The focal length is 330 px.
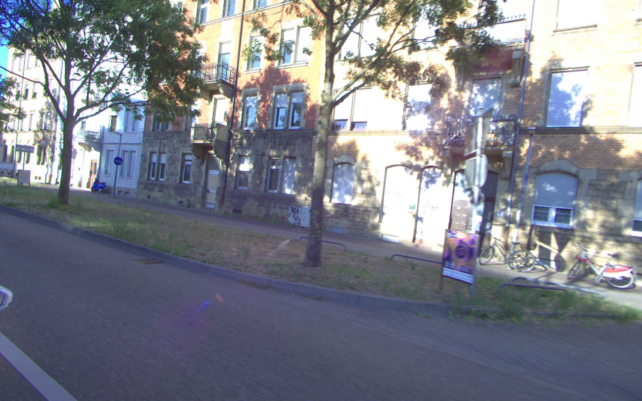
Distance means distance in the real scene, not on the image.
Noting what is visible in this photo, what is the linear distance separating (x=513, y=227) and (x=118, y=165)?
24975 mm

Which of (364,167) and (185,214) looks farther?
(185,214)

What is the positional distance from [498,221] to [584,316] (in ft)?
23.3

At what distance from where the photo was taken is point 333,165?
658 inches

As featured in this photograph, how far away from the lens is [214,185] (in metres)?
21.4

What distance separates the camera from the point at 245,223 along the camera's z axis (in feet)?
55.0

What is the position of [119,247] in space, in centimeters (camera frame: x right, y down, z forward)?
(-482, 87, 782)

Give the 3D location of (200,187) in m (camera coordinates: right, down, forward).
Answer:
(-7.98, -1.36, 21.60)

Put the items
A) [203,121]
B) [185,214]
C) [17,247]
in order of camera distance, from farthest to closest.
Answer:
[203,121] > [185,214] > [17,247]

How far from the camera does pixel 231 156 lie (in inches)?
802

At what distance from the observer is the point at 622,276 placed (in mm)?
9576

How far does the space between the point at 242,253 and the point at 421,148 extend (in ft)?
32.6

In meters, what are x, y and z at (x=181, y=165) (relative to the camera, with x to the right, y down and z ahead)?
(-9.78, -2.92, 22.90)

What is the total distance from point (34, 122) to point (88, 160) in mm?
13016

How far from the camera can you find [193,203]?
2188 centimetres

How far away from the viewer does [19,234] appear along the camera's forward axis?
796 cm

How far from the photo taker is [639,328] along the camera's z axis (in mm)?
6010

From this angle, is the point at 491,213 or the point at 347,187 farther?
the point at 347,187

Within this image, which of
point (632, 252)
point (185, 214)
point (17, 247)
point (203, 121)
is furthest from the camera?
point (203, 121)

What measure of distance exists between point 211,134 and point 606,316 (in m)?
20.9

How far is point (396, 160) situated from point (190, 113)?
34.2 feet

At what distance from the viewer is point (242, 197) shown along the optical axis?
775 inches

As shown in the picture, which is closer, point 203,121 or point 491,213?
point 491,213
